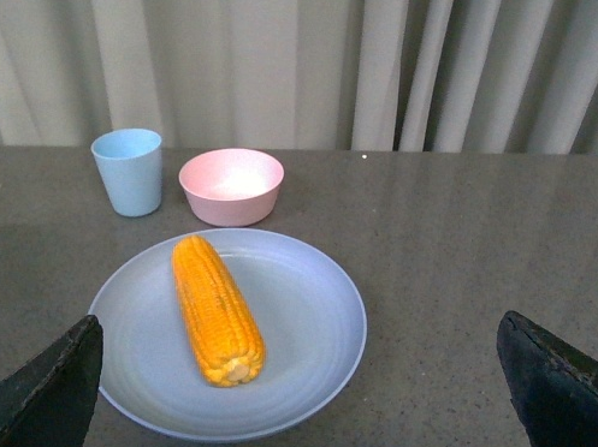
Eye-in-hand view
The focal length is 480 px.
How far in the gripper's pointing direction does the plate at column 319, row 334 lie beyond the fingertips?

Still 22.1 centimetres.

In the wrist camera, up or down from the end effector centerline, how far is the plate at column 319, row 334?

Shift 21.2 centimetres down to line up.

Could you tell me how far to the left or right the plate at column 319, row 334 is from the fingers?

I'd say 4.1 centimetres to the right.

